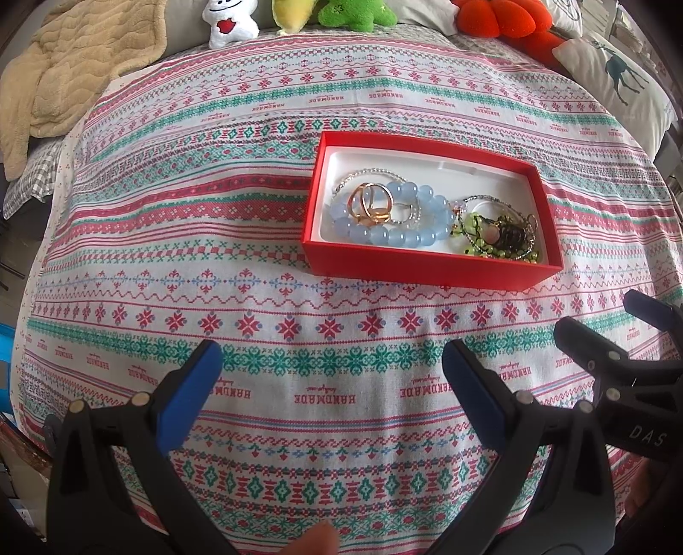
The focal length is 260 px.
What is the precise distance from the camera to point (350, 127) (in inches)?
9.08

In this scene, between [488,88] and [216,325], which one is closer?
[216,325]

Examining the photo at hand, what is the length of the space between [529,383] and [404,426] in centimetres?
10.5

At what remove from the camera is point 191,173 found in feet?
0.74

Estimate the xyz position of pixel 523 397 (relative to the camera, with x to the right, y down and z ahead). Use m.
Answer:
(0.057, 0.038, 0.055)

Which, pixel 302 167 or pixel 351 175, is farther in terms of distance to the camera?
pixel 302 167

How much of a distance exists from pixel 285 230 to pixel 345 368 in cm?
11.9

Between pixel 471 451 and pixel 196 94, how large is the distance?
1.664ft

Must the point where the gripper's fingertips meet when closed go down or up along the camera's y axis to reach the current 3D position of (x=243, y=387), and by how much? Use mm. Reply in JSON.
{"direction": "down", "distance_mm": 45}

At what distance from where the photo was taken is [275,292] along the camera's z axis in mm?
184

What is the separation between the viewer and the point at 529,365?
0.15 meters

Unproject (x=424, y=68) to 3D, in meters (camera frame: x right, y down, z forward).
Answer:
(0.131, -0.280, 0.271)

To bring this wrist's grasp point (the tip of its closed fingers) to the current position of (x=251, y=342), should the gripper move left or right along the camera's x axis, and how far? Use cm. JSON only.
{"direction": "left", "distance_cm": 5.3}

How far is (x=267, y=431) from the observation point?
14.6 centimetres

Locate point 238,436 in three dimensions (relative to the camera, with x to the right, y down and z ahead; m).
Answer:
(-0.062, 0.113, 0.143)

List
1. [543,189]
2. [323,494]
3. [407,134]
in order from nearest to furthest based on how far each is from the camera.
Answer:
[323,494], [543,189], [407,134]

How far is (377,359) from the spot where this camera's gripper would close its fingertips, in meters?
0.06

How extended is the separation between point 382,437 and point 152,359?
0.17 metres

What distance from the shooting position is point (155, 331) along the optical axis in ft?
0.53

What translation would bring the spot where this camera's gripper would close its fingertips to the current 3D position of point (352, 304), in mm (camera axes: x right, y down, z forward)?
(16, -10, 55)

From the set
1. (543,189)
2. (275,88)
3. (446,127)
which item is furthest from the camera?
(275,88)

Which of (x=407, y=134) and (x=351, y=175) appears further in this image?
(x=407, y=134)

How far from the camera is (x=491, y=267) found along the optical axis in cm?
14.2

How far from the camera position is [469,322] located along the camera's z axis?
17.2 cm

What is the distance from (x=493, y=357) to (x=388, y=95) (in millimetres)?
294

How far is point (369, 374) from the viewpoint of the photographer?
6.44 inches

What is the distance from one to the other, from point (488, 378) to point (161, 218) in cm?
26.1
